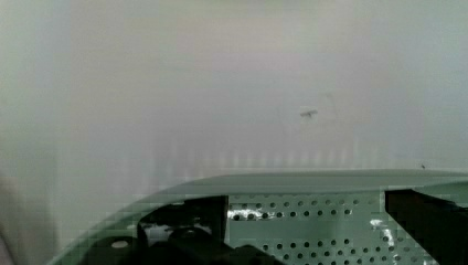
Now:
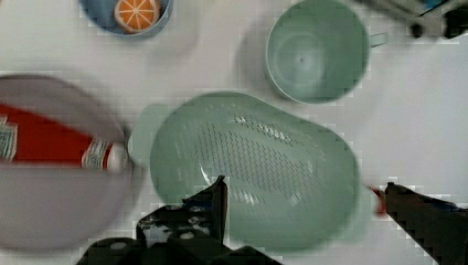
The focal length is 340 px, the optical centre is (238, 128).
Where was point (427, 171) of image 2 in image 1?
out of view
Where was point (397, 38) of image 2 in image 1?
out of view
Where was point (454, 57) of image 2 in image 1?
out of view
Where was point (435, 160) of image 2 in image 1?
out of view
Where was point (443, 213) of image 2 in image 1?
on the gripper
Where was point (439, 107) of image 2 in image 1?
out of view
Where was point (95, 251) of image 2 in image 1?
on the gripper
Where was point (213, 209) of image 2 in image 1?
on the gripper
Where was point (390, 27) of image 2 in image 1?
out of view
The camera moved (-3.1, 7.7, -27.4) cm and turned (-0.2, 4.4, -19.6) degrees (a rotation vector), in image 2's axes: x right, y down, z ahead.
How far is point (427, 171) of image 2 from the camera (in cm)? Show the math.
Same point in image 1: out of view, so can't triangulate
Estimated depth ~ 44.5 cm
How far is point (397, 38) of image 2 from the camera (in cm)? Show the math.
Same point in image 1: out of view, so can't triangulate
Estimated depth ~ 44.7 cm
